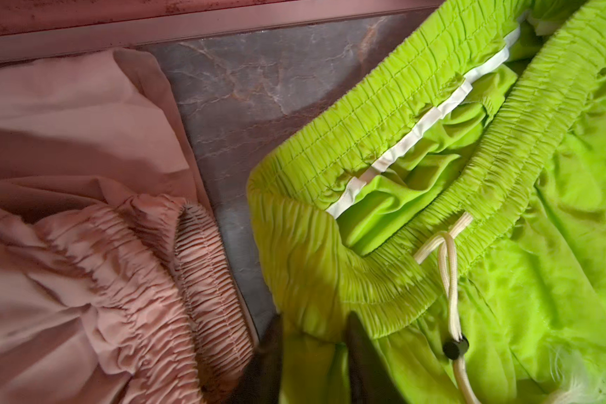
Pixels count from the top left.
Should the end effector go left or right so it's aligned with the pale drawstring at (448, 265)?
Right
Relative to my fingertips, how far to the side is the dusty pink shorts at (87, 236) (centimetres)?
11.3 cm left
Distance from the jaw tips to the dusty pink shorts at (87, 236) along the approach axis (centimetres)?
3.8 cm
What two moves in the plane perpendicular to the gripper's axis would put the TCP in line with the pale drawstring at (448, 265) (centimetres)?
8.7 cm right / 2.2 cm down
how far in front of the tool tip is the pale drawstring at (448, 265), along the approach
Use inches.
2.1 in
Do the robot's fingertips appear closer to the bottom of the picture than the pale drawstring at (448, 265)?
Yes
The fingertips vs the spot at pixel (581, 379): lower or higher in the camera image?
Higher
